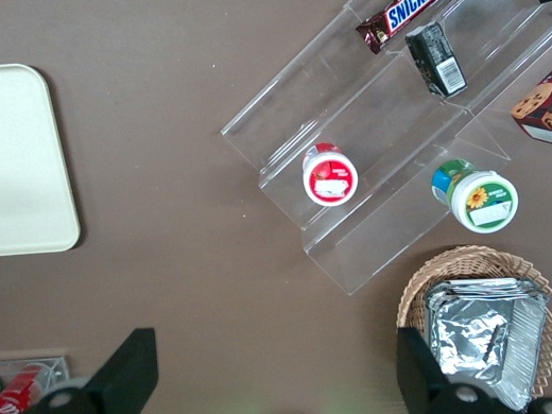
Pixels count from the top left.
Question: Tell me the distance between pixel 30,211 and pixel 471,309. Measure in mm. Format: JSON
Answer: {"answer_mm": 633}

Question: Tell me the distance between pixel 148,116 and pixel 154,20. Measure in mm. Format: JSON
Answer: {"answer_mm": 120}

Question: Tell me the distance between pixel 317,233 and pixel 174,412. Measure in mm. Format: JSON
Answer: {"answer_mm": 428}

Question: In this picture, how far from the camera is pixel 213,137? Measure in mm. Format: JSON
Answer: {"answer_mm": 576}

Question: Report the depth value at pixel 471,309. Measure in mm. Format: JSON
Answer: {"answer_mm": 584}

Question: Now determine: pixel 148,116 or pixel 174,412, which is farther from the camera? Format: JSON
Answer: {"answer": "pixel 174,412"}

